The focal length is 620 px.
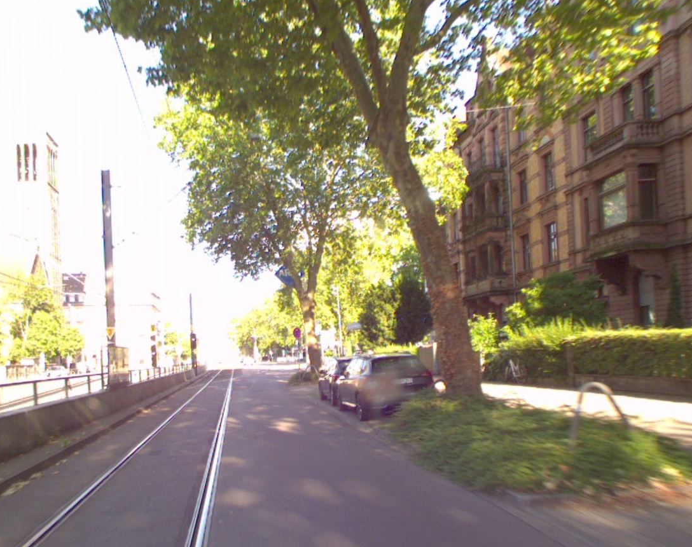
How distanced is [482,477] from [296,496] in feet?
6.71

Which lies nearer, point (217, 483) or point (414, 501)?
point (414, 501)

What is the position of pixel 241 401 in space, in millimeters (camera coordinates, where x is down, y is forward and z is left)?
(4249, 20262, 3617)

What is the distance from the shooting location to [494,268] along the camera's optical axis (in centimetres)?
3812

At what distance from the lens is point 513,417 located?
326 inches

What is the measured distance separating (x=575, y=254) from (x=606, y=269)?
4.31m

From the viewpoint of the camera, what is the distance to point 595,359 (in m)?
18.9

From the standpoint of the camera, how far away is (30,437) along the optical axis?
9017 millimetres

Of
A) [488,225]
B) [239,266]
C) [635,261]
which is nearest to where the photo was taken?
[635,261]

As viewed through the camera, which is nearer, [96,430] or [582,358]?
[96,430]

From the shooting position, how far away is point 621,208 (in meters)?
26.9

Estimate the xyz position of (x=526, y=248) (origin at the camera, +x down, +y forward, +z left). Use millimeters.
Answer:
(-1158, 37533, -9599)

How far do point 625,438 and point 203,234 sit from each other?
30403 mm

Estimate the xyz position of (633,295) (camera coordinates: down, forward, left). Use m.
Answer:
(1.08, 27.42, -11.07)

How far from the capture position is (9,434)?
26.8 feet

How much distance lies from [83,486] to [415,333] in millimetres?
38194

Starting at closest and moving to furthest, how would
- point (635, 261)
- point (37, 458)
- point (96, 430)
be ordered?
point (37, 458) < point (96, 430) < point (635, 261)

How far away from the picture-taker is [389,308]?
44.6m

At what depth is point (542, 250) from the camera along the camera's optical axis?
1371 inches

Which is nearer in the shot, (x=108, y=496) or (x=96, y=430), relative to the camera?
(x=108, y=496)

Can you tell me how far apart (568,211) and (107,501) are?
29.8 meters

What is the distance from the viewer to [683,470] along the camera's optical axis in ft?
22.6

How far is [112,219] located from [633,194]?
1895 centimetres
